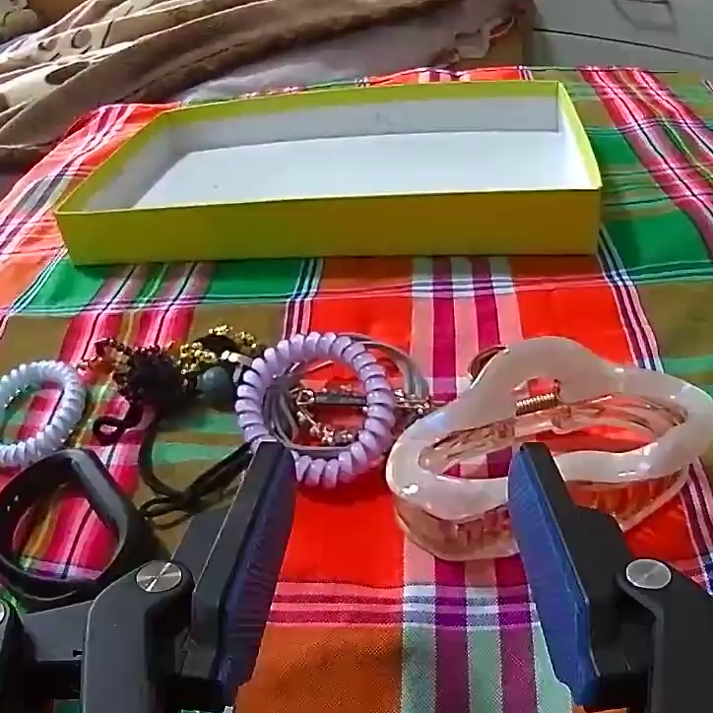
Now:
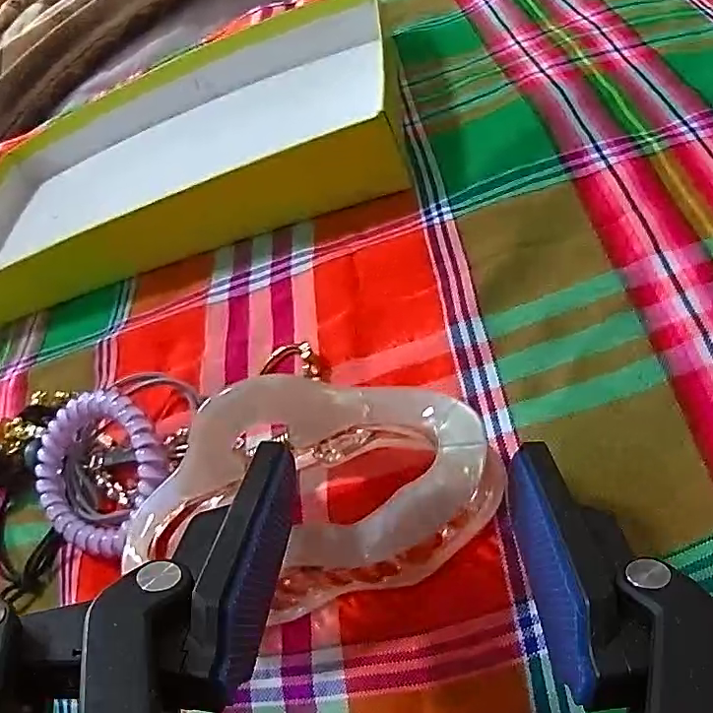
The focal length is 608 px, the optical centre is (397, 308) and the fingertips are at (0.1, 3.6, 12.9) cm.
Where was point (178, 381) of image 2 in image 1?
[395, 350]
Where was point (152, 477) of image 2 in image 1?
[385, 418]
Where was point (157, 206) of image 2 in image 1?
[346, 201]
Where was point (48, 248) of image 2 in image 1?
[221, 205]
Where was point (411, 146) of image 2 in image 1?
[595, 223]
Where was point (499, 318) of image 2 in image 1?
[674, 362]
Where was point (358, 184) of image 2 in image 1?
[550, 240]
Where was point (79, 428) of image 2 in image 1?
[294, 362]
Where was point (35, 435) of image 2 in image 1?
[230, 360]
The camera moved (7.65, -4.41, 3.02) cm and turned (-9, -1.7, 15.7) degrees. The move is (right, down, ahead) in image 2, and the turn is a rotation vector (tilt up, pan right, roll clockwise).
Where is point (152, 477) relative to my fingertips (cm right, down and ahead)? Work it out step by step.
In image 1: (385, 418)
Lens distortion: too large to triangulate
Depth by eye ≈ 15.8 cm
Right of the camera ≈ -7.0 cm
Down from the camera ≈ 4.8 cm
Offset = (right, down, depth) − fingertips = (-7.0, 4.8, 15.8) − (0.1, 3.6, 12.9) = (-7.1, 1.2, 2.9) cm
Is that point where the fingertips would close? no
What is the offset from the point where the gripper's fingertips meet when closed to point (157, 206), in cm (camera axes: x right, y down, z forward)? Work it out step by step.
In image 1: (346, 201)
Lens distortion: too large to triangulate
Depth by eye ≈ 21.5 cm
Right of the camera ≈ -9.1 cm
Down from the camera ≈ -3.9 cm
Offset = (right, down, depth) − fingertips = (-9.1, -3.9, 21.5) − (0.1, 3.6, 12.9) = (-9.2, -7.5, 8.6) cm
Is that point where the fingertips would close? no
